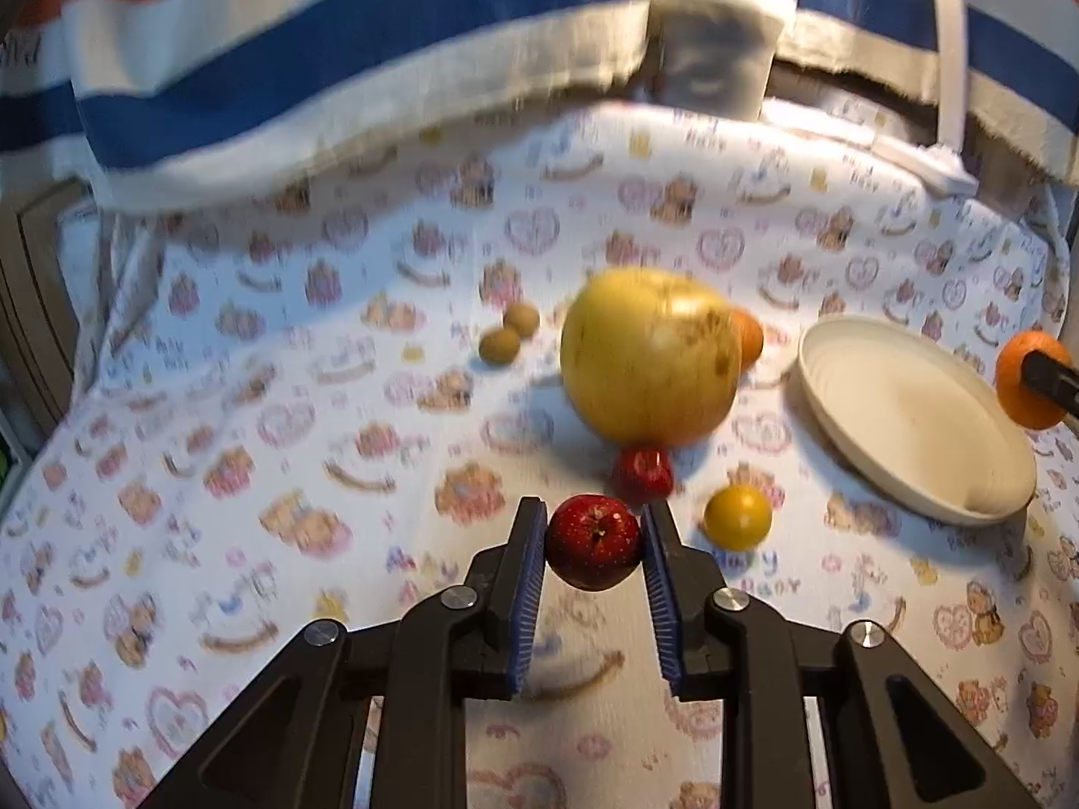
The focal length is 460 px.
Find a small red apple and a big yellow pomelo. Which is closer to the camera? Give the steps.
Small red apple: pixel (593, 541), depth ≈ 10.5 cm
Big yellow pomelo: pixel (651, 355), depth ≈ 18.0 cm
Compare the depths: 10.5 < 18.0
Closer to the camera: small red apple
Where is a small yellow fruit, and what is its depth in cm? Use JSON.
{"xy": [737, 517], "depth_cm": 16.7}
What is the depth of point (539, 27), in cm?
18.3
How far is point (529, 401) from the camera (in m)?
0.244
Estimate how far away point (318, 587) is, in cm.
14.6
